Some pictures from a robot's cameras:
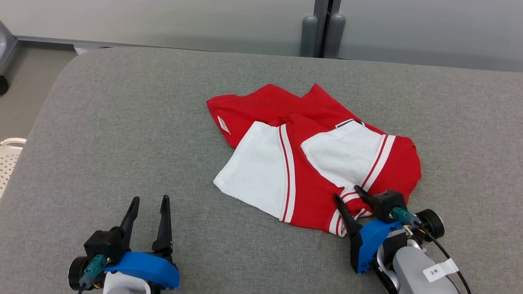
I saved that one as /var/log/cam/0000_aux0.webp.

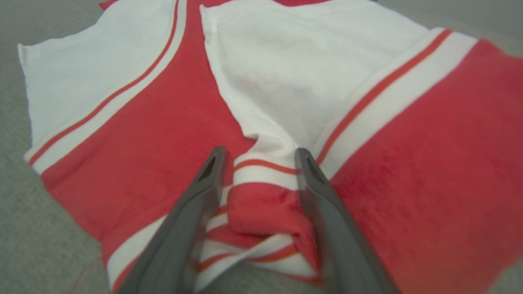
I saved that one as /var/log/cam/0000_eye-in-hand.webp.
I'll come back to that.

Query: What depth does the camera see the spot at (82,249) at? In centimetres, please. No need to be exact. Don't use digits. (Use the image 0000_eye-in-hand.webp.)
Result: eight centimetres
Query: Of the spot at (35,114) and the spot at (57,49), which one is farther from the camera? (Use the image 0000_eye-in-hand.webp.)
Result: the spot at (57,49)
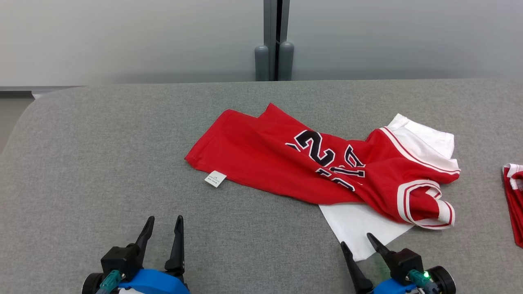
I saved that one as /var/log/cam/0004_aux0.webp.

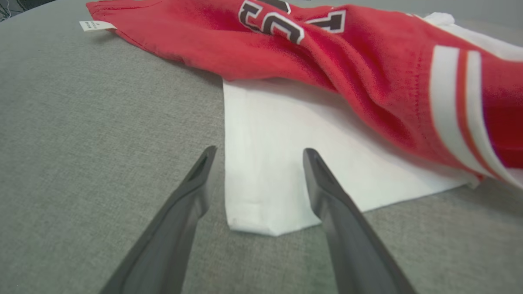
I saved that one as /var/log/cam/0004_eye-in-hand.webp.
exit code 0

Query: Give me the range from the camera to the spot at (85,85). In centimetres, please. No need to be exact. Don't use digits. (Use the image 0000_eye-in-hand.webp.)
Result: fourteen centimetres
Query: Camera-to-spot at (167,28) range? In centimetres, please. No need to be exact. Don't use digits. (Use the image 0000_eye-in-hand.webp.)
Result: sixteen centimetres
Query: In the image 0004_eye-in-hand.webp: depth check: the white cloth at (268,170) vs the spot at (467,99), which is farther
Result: the white cloth at (268,170)
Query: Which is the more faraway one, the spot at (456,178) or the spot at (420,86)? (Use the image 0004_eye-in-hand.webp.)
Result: the spot at (456,178)
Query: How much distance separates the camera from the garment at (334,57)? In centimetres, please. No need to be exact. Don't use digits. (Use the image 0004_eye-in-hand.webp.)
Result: twelve centimetres
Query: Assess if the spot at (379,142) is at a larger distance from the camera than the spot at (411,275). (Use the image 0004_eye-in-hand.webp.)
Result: yes
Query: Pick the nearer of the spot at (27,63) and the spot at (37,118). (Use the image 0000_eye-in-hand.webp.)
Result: the spot at (37,118)
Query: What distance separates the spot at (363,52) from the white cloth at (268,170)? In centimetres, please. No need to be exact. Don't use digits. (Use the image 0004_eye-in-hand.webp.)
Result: eight centimetres
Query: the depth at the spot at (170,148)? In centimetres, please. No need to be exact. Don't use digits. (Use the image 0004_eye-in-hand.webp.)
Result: thirteen centimetres
